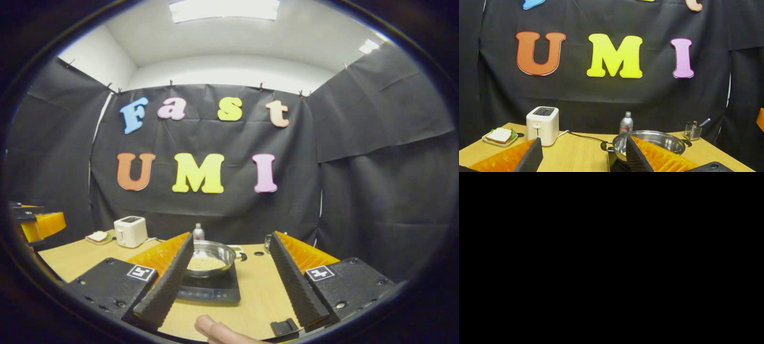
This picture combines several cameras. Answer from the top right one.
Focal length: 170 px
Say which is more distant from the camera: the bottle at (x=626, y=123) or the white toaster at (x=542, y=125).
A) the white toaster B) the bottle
B) the bottle
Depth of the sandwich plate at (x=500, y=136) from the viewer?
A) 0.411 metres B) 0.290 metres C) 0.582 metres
C) 0.582 metres
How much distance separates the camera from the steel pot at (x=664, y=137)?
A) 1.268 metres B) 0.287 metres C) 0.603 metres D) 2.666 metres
C) 0.603 metres
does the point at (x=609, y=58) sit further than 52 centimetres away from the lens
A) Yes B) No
A) Yes
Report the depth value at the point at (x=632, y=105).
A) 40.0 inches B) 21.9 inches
A) 40.0 inches
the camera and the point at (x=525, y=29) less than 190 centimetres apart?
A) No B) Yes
B) Yes
